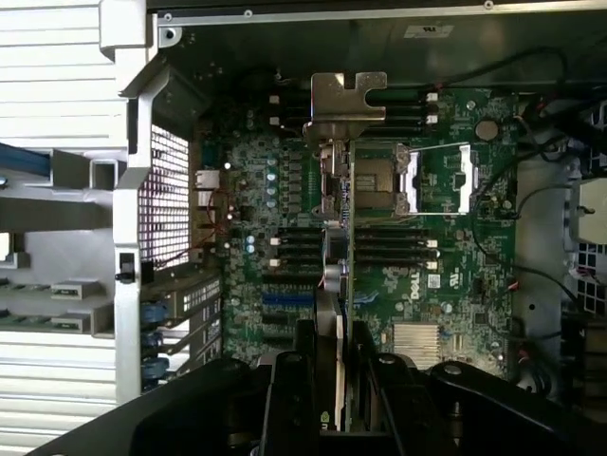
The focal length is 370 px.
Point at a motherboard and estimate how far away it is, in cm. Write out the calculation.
Position in the image: (432, 303)
Opposite edges: (199, 226), (514, 232)
Size in the image = sqrt((514 - 199)^2 + (232 - 226)^2) = 315 px
Real size: about 30.1 cm
Depth = focal length * real size / size in the image = 370 * 30.1 / 315 = 35.4 cm
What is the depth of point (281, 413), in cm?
8.1
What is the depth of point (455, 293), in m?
0.36
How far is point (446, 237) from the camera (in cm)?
35.6
